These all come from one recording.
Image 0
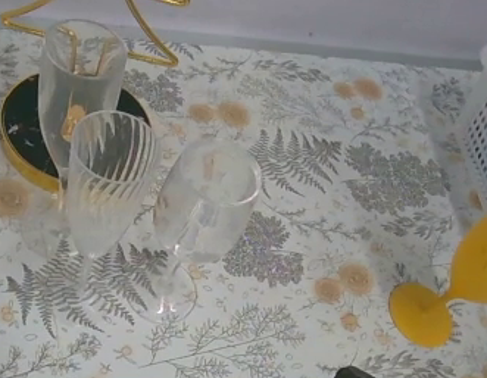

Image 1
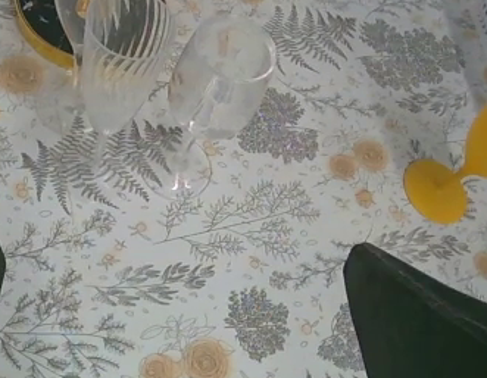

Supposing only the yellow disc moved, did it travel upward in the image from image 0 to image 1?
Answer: yes
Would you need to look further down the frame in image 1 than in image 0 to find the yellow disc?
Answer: no
